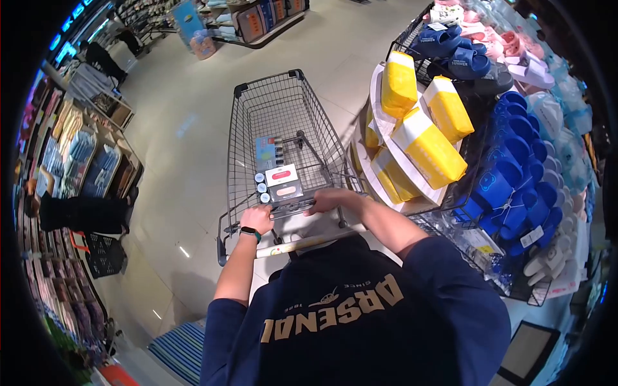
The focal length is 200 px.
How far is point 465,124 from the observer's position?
0.428 m

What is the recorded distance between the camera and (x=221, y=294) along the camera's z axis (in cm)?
33.5

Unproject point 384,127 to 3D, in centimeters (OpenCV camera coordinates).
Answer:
(19.9, -19.5, 53.5)

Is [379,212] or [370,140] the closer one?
[379,212]

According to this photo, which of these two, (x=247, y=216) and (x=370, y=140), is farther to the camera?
(x=370, y=140)

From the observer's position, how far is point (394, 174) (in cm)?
65.6

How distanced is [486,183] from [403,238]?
25.9 cm

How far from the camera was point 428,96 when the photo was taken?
0.518 m

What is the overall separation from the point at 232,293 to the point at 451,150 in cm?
61.3

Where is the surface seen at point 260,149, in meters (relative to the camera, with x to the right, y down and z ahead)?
(-0.308, -0.246, 1.042)

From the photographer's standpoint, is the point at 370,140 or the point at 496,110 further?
the point at 370,140

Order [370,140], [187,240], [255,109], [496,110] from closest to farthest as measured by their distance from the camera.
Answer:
[496,110] < [370,140] < [255,109] < [187,240]

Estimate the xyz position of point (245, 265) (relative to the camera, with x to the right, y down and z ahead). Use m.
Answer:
(-0.166, 0.167, 0.421)

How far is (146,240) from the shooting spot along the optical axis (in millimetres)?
1287

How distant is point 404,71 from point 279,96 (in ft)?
2.389

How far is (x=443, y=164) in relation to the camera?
414mm

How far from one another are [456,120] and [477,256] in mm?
630

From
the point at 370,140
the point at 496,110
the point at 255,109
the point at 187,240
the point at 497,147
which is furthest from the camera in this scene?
the point at 187,240

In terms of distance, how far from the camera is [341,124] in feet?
5.218

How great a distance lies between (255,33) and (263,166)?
176.0 centimetres

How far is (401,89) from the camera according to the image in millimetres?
459

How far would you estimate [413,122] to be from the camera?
0.433 m

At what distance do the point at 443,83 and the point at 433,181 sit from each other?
1.067 feet
